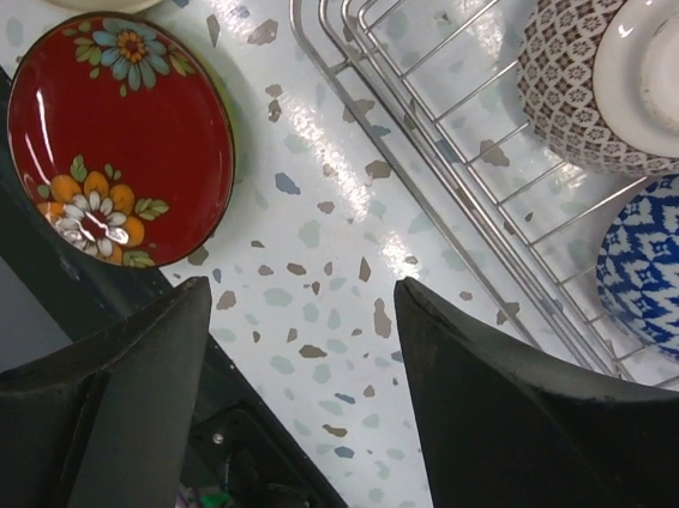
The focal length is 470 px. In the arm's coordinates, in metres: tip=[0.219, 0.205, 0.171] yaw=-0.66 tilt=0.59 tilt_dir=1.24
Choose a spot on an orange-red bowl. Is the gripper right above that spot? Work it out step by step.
Orange-red bowl: pixel (127, 143)
Where the gripper would land: (356, 177)
Offset right in the picture ≈ -0.146 m
Offset up in the picture ≈ 0.020 m
Picture right, in the arm's axes = (cos(yaw), sin(yaw)) = (cos(-0.66), sin(-0.66)) = (0.790, -0.613)
Picture up, in the arm's axes = (-sin(yaw), cos(yaw)) = (0.613, 0.790)
Move = offset right × picture right + offset up × picture up = -0.146 × (0.790, -0.613) + 0.020 × (0.613, 0.790) = (-0.103, 0.105) m
Goal = tip + move = (0.219, 0.205) + (-0.103, 0.105) = (0.116, 0.310) m
Length of the move = √((-0.103)² + 0.105²) = 0.147 m
Lined up (within 0.02 m)? 0.147 ≥ 0.02, so no
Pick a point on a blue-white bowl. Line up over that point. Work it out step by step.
Blue-white bowl: pixel (643, 262)
Where the gripper would land: (356, 177)
Offset right in the picture ≈ 0.147 m
Offset up in the picture ≈ -0.023 m
Picture right, in the arm's axes = (cos(yaw), sin(yaw)) = (cos(-0.66), sin(-0.66)) = (0.790, -0.613)
Picture up, in the arm's axes = (-sin(yaw), cos(yaw)) = (0.613, 0.790)
Move = offset right × picture right + offset up × picture up = 0.147 × (0.790, -0.613) + (-0.023) × (0.613, 0.790) = (0.102, -0.108) m
Goal = tip + move = (0.219, 0.205) + (0.102, -0.108) = (0.321, 0.097) m
Length of the move = √(0.102² + (-0.108)²) = 0.149 m
Lined up before moving (within 0.02 m)? 0.149 ≥ 0.02, so no
